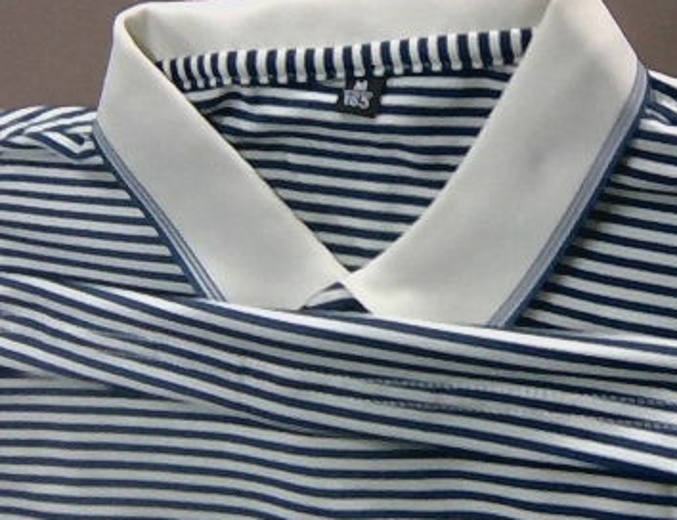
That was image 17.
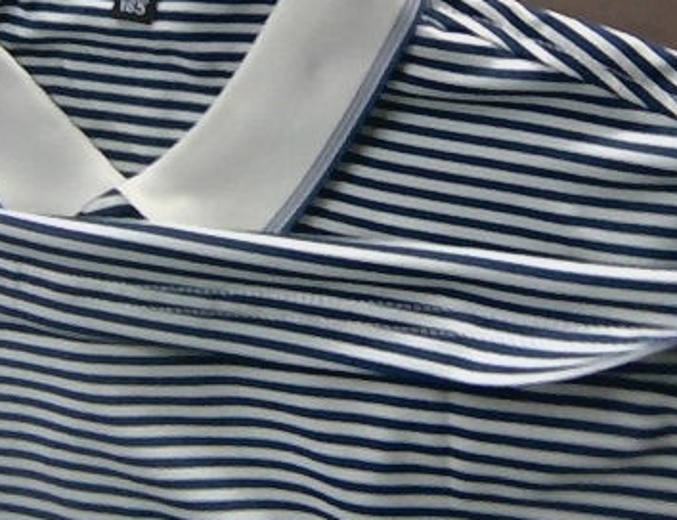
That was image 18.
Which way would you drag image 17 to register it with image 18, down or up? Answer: up
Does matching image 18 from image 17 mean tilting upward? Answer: no
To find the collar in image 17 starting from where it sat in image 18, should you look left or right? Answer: right
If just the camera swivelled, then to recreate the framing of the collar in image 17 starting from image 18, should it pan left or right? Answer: left
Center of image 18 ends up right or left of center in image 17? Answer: right
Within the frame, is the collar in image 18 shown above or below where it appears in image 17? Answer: above
